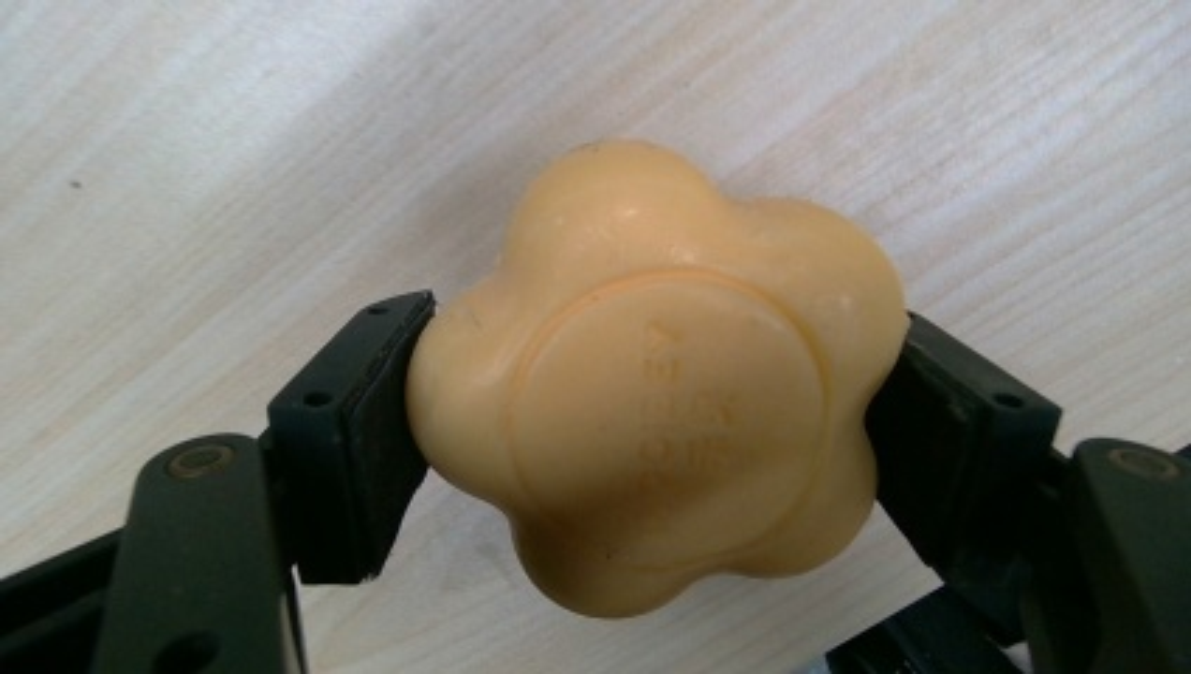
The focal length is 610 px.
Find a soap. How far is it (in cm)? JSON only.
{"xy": [647, 374], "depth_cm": 7.3}
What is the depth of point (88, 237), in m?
0.12
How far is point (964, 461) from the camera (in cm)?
7.3
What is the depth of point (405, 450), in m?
0.09
